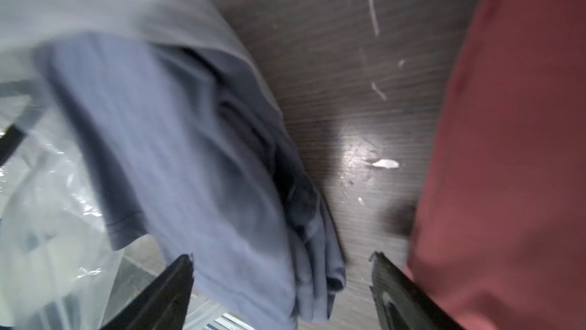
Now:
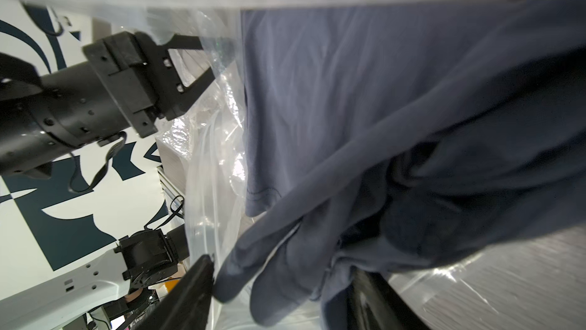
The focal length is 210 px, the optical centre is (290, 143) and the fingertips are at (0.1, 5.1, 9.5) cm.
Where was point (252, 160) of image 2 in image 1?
[101, 191]
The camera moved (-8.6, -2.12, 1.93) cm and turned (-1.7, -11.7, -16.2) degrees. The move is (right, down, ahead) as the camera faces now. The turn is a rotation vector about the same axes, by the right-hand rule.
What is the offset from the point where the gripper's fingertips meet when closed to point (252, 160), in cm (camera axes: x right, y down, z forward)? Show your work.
Match in image 1: (101, 191)
Lens distortion: small
Corrected for the turn = (101, 191) rotated by (1.7, 11.7, 16.2) degrees = (163, 137)
Shift in x = 163 − 252 = -89 px
Pixels from centre = 163 − 290 = -127 px
Depth = (focal length × move right − pixels from centre × move ahead) ÷ shift = (210 × (-8.6) − (-127) × 1.93) ÷ (-89) = (-1806 − (-245.11)) ÷ (-89) = -1560.89 ÷ (-89) = 17.5 cm
Right of the camera = (x − centre x) × depth ÷ focal length = (252 − 290) × 17.5 ÷ 210 = -3.2 cm
Down from the camera = (y − centre y) × depth ÷ focal length = (160 − 143) × 17.5 ÷ 210 = 1.4 cm
Offset = (right, down, depth) − fingertips = (-3.2, 1.4, 17.5) − (0.1, 5.1, 9.5) = (-3.3, -3.7, 8.0) cm
Between the fingers? no
